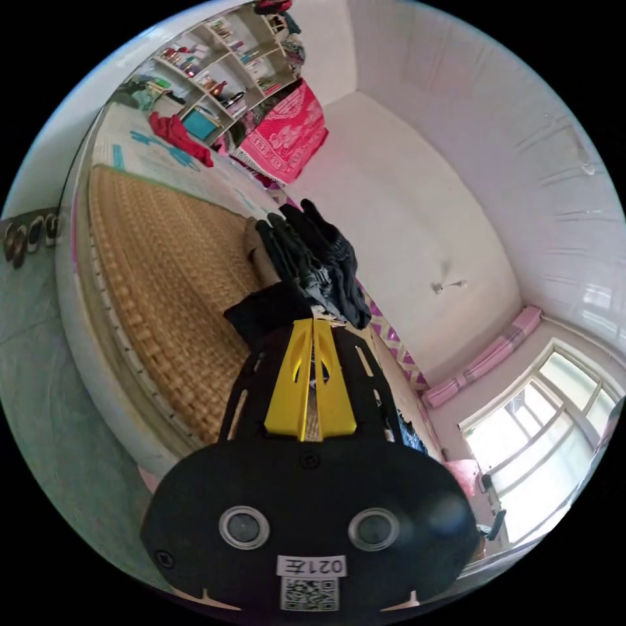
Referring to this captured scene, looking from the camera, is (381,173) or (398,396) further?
(381,173)

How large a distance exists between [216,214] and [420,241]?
2.523 meters

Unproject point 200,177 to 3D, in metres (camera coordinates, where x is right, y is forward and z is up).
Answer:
(-0.479, 0.543, 0.592)

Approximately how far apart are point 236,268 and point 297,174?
2.819 m

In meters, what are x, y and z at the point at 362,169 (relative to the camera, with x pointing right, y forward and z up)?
(0.694, 2.080, 2.142)

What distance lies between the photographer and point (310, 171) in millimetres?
2261

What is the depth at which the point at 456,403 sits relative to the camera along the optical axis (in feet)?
6.678

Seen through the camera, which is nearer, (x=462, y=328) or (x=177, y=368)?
(x=177, y=368)

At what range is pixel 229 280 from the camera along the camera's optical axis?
0.345 m

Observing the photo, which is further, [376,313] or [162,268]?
[376,313]

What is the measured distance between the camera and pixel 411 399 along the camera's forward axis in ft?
5.587

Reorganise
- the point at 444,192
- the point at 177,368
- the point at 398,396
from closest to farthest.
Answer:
the point at 177,368 < the point at 398,396 < the point at 444,192

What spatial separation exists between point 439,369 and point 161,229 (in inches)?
130.64

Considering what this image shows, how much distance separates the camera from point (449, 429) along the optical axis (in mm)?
1801

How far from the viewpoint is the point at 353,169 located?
2110 millimetres

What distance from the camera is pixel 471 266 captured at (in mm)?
2019

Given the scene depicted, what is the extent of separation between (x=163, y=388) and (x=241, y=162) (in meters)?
2.544

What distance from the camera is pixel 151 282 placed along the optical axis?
0.183 m

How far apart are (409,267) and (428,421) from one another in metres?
2.038

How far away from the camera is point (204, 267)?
0.978ft

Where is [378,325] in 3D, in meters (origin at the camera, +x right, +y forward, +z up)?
(0.908, 2.519, -0.095)

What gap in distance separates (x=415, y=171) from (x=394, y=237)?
111.0 cm

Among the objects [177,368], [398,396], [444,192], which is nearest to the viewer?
[177,368]
